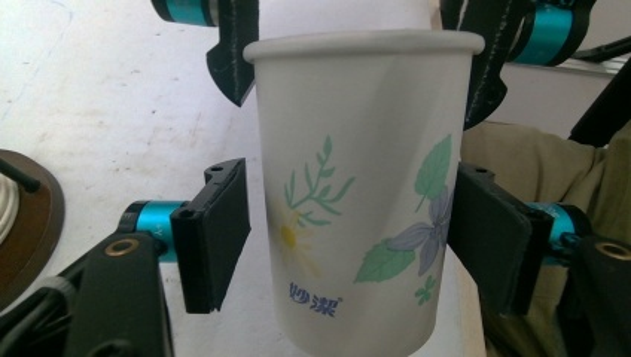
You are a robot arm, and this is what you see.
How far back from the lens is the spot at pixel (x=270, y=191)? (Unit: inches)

2.8

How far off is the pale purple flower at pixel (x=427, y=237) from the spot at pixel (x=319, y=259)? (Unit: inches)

0.9

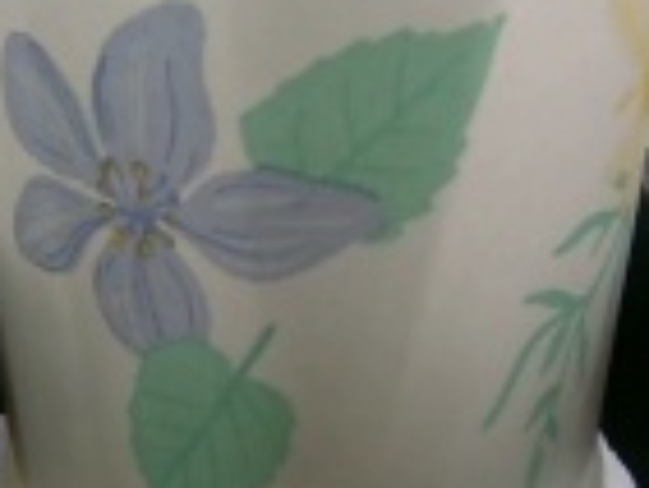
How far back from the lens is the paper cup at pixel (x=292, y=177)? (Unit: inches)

2.7

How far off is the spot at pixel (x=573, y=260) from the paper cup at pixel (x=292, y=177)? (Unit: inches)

1.0

